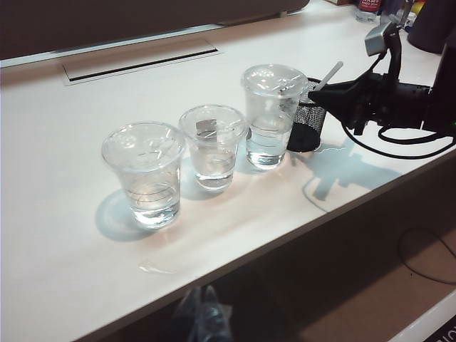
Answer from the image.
How far forward, along the gripper's axis, is the cup at pixel (x=143, y=151) from the tips of the jaws? In metres, please.
Approximately 0.27 meters
In image terms, is the cup at pixel (x=143, y=151) left of the end effector? (Y/N)
Y
